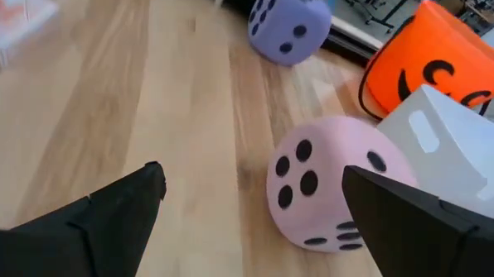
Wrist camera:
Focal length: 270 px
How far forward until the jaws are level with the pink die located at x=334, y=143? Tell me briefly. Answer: Something like 6.6 centimeters.
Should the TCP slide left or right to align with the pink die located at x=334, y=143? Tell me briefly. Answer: Going by the photo, right.
